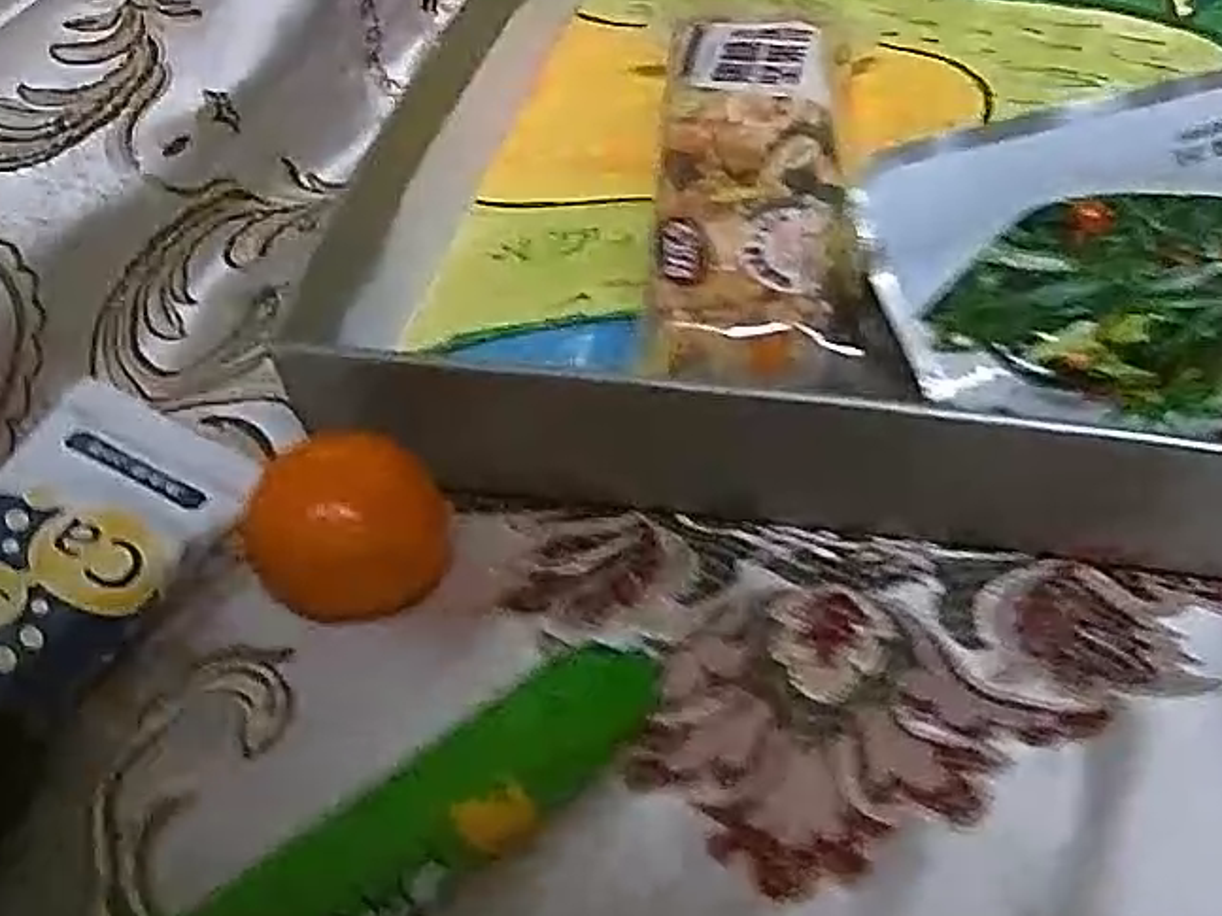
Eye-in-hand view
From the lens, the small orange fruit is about 0.228 meters away.
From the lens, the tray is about 0.219 meters away.
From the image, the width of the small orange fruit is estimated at 0.035 meters.
